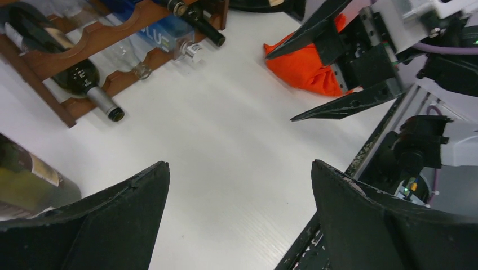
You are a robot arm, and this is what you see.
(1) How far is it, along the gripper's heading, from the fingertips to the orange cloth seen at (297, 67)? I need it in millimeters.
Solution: ~377 millimeters
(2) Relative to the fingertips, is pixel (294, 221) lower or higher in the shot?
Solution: lower
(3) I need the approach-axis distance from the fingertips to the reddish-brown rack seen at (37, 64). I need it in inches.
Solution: ~8.3 inches
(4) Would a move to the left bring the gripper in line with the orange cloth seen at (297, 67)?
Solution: no
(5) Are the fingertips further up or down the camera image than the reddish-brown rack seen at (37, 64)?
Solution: down
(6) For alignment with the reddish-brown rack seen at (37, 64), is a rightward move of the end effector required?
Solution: no
